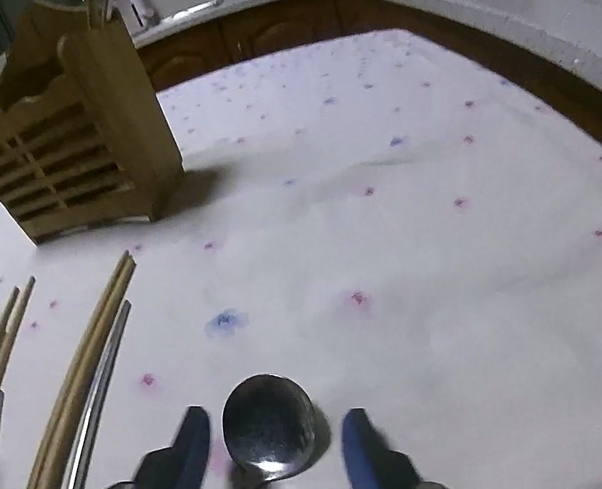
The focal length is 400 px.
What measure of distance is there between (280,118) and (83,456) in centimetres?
28.4

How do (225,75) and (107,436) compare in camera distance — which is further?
(225,75)

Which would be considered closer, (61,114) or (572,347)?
(572,347)

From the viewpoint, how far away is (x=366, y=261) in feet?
0.580

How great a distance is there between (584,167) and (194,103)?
15.42 inches

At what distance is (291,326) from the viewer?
159 millimetres

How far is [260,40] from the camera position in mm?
1133

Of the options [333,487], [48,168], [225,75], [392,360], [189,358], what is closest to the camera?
[333,487]

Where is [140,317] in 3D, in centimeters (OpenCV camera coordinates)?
(-8.1, 3.5, 18.7)

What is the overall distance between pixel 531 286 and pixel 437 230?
53 millimetres

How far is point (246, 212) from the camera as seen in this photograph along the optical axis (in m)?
0.230

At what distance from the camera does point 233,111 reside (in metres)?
0.372

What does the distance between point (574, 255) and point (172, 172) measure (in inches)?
10.18

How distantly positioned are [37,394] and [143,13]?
1645 mm

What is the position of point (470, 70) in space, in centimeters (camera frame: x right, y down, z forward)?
(15.7, -16.8, 32.4)

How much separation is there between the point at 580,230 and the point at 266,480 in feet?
0.575

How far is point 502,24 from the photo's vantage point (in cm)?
32.7

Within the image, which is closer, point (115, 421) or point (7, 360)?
point (115, 421)

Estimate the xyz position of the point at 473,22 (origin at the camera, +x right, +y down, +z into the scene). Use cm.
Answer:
(20.1, -26.6, 38.2)

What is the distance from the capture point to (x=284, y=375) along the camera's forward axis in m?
0.143

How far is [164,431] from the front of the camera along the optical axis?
0.135m

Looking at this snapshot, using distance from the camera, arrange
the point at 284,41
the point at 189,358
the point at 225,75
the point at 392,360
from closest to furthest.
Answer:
the point at 392,360
the point at 189,358
the point at 225,75
the point at 284,41

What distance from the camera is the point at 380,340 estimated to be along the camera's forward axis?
0.474 ft
